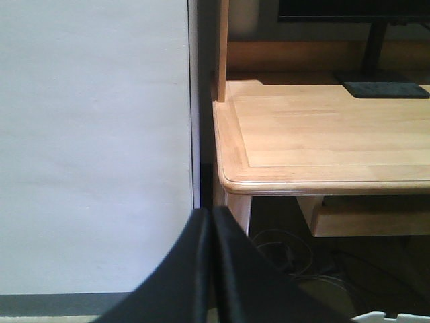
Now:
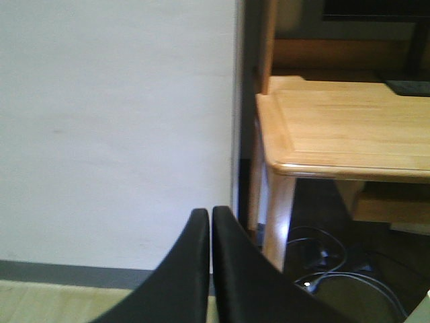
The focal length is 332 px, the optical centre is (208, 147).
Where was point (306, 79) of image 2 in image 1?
[263, 84]
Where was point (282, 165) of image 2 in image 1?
[236, 184]
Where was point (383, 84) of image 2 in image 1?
[342, 86]
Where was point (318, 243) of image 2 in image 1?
[285, 246]
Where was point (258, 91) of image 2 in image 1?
[215, 97]
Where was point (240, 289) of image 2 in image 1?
on the gripper
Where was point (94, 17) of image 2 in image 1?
[25, 21]
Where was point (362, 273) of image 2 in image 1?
[328, 274]
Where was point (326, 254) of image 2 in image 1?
[293, 257]
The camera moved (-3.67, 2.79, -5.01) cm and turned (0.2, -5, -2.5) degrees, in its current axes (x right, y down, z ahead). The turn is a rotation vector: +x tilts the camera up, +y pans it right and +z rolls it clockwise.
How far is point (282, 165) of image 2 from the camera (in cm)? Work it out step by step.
Same point in image 1: (236, 184)
Lens distortion: small
With the camera's turn undone = (236, 184) rotated by (-0.2, 5, 2.5) degrees = (264, 187)
Parallax in y = 187 - 165 = 22 px
Pixels from centre = 187 - 147 = 40 px
Depth = (focal length * move down - pixels from centre * move ahead) / parallax = (332 * 2.79 - 40 * (-5.01)) / 22 = (926.28 - (-200.4)) / 22 = 1126.68 / 22 = 51.2 cm
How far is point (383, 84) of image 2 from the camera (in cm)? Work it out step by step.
Same point in image 1: (342, 86)
Lens distortion: small
With the camera's turn undone = (342, 86) rotated by (-0.2, 5, 2.5) degrees = (380, 92)
Parallax in y = 92 - 84 = 8 px, too small to triangulate
Depth by eye ≈ 81.8 cm
